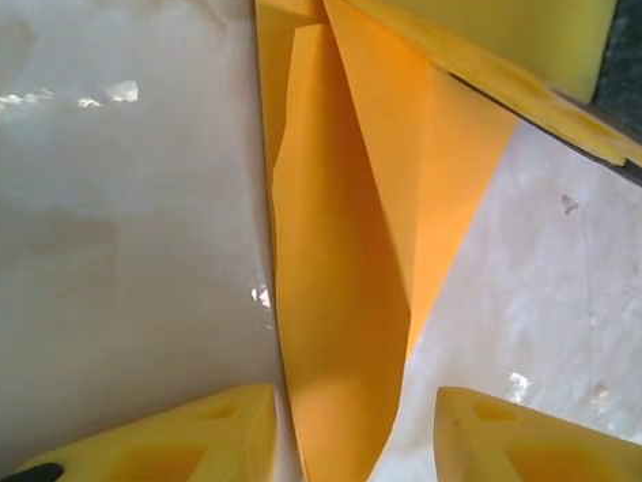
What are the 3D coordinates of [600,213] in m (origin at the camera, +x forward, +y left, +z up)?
(0.187, -0.101, 0.010)

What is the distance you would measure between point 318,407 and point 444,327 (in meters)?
0.044

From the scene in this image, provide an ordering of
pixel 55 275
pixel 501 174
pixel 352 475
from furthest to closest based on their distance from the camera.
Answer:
pixel 501 174
pixel 352 475
pixel 55 275

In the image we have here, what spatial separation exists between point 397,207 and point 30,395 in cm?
6.8

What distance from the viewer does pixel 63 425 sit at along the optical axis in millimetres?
77

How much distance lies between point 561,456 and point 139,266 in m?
0.064

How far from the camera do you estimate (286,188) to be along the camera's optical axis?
0.300 ft

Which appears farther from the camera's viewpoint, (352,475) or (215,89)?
(352,475)

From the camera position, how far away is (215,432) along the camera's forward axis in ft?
0.245

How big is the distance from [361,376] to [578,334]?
12.0 cm

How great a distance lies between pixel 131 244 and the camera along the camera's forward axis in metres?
0.078

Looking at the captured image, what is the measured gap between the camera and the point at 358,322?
4.21 inches

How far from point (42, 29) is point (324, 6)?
1.63 inches

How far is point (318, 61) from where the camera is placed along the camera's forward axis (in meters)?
0.089

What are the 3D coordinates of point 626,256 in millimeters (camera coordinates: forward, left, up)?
(213, -126, -7)

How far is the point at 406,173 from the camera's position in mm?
104

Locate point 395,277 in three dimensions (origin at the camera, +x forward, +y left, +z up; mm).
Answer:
(109, -15, -7)

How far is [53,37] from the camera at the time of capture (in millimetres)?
67

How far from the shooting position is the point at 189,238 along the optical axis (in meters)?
0.084

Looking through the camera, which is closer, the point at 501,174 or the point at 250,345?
the point at 250,345

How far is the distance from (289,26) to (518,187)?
8.8 centimetres

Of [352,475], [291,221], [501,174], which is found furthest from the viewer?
[501,174]

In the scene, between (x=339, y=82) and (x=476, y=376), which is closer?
(x=339, y=82)
